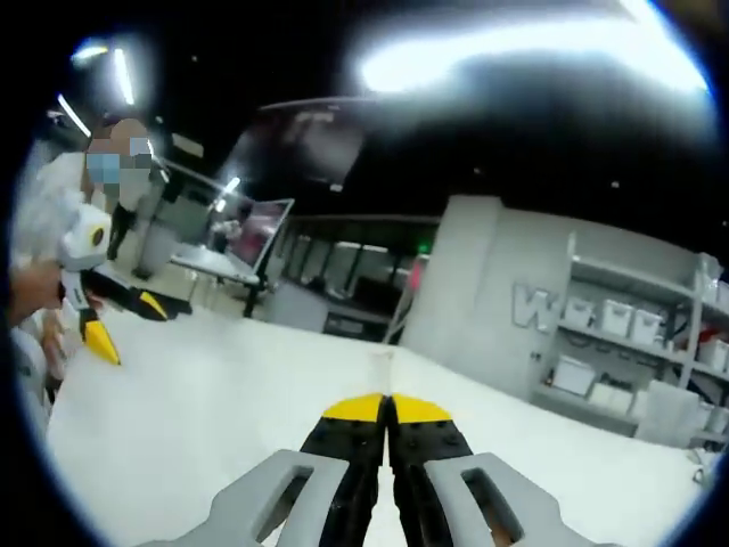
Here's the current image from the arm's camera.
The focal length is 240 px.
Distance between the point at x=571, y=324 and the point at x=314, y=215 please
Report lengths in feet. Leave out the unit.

17.3

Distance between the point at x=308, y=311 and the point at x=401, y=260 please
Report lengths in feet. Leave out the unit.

6.6

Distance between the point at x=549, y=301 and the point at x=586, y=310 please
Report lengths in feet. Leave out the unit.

2.0

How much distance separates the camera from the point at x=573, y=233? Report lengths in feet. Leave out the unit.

6.8

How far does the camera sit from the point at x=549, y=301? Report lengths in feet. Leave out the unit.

7.1

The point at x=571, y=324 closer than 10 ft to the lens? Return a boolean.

True

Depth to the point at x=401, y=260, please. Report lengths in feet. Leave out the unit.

12.9

